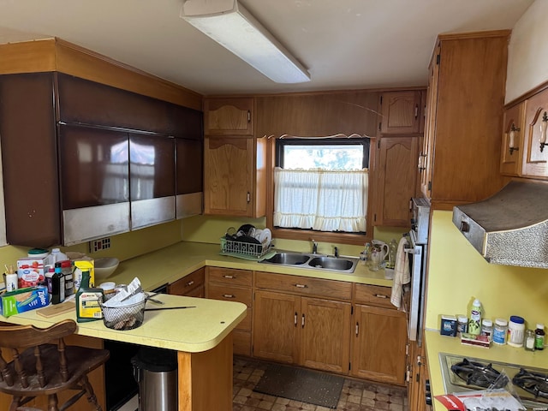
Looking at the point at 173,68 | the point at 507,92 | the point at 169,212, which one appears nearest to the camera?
the point at 507,92

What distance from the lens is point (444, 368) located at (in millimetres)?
1636

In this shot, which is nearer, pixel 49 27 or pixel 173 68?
pixel 49 27

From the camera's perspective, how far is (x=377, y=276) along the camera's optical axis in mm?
2926

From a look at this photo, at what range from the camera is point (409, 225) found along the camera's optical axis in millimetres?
3135

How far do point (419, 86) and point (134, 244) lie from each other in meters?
2.71

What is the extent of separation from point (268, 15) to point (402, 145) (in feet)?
6.04

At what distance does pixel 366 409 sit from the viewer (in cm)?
269

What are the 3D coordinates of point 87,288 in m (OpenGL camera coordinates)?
(-0.93, -0.41, -1.89)

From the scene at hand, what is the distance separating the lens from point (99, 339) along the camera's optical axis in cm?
224

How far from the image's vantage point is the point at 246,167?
3504mm

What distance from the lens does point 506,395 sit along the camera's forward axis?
1422mm

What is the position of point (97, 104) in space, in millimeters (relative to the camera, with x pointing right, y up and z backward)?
(-1085, 623, -2320)

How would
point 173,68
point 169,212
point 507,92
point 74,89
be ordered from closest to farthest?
point 507,92, point 74,89, point 173,68, point 169,212

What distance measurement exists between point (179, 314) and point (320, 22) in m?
1.55

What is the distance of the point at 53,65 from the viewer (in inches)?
80.7

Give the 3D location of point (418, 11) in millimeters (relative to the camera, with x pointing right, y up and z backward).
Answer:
(597, 803, -1565)

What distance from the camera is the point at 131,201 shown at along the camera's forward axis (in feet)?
8.75

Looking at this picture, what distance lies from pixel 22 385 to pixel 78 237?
83 cm

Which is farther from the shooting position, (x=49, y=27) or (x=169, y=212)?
(x=169, y=212)

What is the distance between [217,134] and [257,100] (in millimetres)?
489

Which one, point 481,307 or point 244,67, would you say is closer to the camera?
point 481,307

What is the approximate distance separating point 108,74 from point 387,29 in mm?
1701
